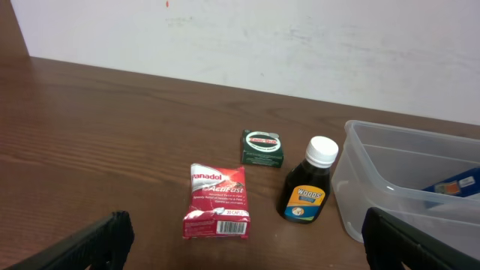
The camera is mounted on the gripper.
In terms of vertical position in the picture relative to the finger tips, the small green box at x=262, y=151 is further up.
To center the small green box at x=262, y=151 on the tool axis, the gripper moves 1.2 inches to the right and 4.4 inches down.
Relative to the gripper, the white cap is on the right.
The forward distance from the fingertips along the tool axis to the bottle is 5.5 inches.
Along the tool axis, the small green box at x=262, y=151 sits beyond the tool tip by 9.8 inches.
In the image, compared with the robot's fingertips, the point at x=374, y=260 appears lower.
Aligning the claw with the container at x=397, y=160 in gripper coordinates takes 8.9 inches to the right and 4.5 inches down.
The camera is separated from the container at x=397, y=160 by 13.8 inches.
